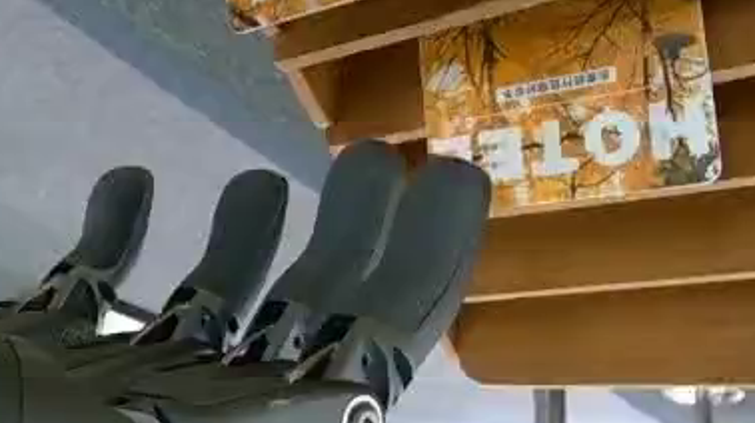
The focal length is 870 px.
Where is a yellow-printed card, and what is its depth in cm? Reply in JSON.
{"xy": [570, 86], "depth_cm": 15.9}
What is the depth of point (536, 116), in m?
0.16
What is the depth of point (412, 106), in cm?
18.0
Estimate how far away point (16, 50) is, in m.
1.78
